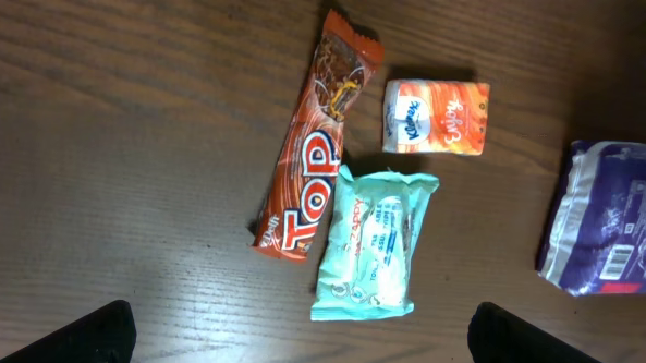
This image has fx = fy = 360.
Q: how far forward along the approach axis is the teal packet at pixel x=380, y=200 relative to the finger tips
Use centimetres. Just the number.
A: 16
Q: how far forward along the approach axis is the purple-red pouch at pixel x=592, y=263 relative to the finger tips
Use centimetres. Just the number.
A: 17
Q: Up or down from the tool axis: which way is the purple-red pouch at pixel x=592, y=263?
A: down
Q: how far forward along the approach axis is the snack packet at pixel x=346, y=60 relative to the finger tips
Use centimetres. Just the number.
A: 18
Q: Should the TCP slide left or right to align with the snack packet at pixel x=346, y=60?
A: right
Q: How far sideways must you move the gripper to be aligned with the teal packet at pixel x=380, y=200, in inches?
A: right by 2
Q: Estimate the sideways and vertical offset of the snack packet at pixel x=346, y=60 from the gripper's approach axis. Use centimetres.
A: right by 3 and up by 5
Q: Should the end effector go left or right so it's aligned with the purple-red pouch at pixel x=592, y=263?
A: right
